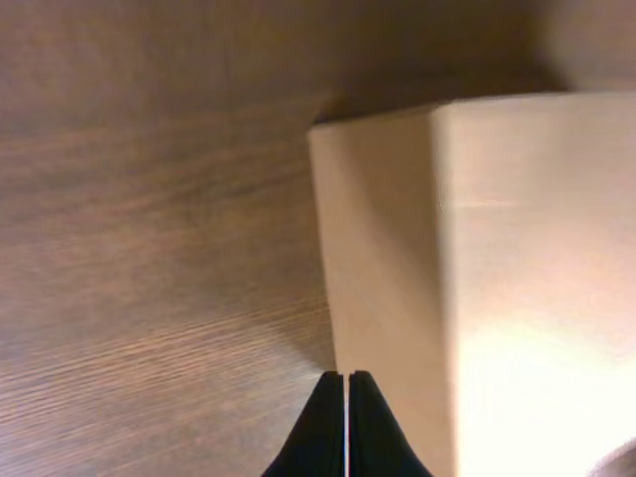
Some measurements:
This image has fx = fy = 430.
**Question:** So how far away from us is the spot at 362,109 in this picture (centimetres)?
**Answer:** 21.6 cm

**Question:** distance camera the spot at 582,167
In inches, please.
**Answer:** 5.3 in

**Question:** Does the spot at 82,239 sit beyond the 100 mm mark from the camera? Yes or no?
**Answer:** yes

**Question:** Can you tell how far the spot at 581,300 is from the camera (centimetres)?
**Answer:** 14.3 cm

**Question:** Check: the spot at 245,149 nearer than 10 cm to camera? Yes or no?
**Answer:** no

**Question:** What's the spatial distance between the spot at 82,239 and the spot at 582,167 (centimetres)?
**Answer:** 18.9 cm

